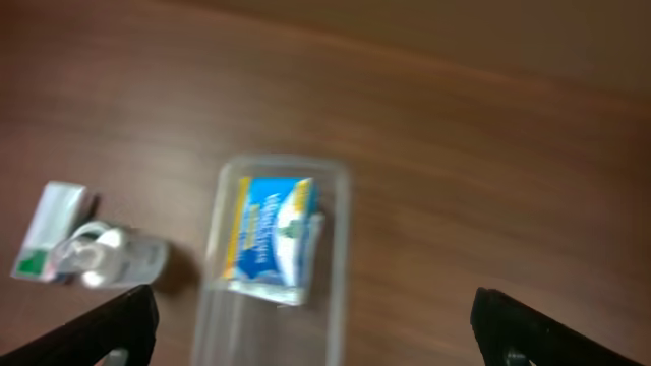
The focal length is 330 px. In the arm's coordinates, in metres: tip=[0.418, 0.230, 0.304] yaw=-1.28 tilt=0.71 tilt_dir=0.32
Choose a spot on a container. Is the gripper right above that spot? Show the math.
Container: pixel (251, 331)
Where the gripper would land: (330, 284)
Offset right in the picture ~ -0.094 m
Offset up in the picture ~ -0.055 m
Picture right, in the arm's axes = (cos(yaw), sin(yaw)) = (cos(-1.28), sin(-1.28)) = (0.287, -0.958)
Picture up, in the arm's axes = (-sin(yaw), cos(yaw)) = (0.958, 0.287)
Move = offset right * picture right + offset up * picture up = -0.094 * (0.287, -0.958) + (-0.055) * (0.958, 0.287) = (-0.080, 0.074) m
New position = tip + move = (0.418, 0.230) + (-0.080, 0.074) = (0.338, 0.304) m
Distance to move = sqrt((-0.080)**2 + 0.074**2) = 0.109 m
Lined up (within 0.02 m)? 0.109 >= 0.02, so no
